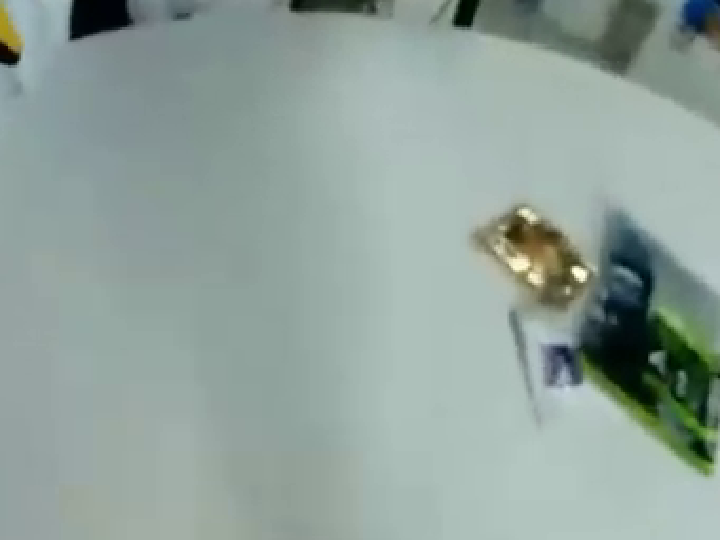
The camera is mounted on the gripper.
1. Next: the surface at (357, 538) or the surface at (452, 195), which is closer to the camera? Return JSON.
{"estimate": "surface at (357, 538)"}
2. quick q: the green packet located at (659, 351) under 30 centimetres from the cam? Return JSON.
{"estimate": true}
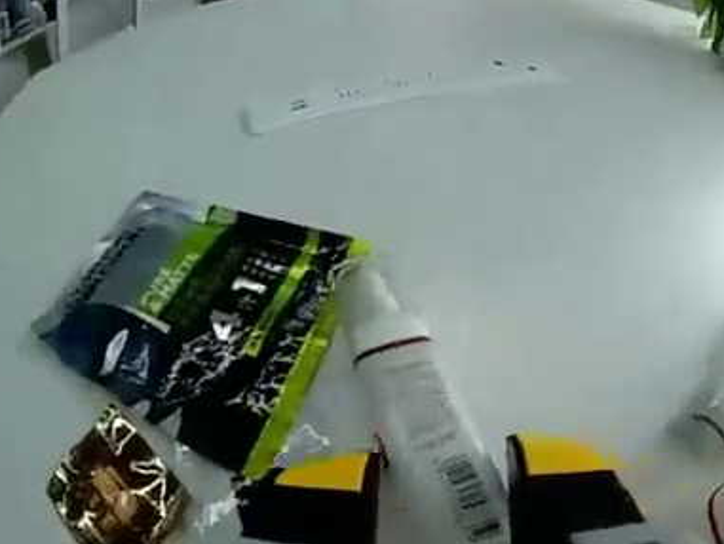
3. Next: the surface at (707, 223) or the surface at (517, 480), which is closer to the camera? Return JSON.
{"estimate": "surface at (517, 480)"}
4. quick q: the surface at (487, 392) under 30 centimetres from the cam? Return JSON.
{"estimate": true}
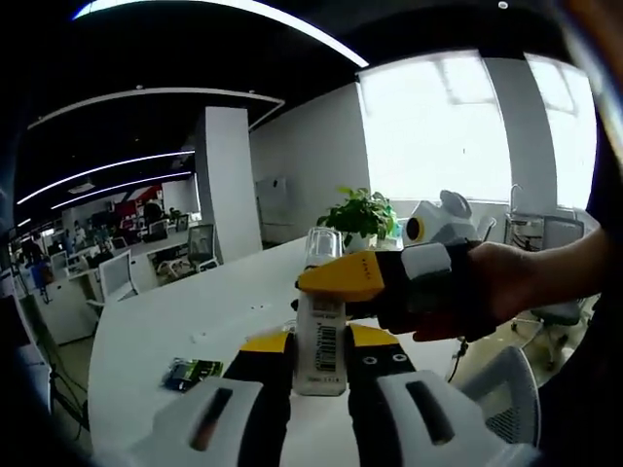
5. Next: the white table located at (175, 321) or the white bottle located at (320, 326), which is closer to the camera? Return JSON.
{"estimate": "white bottle"}
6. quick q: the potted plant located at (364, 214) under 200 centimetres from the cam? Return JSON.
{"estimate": true}
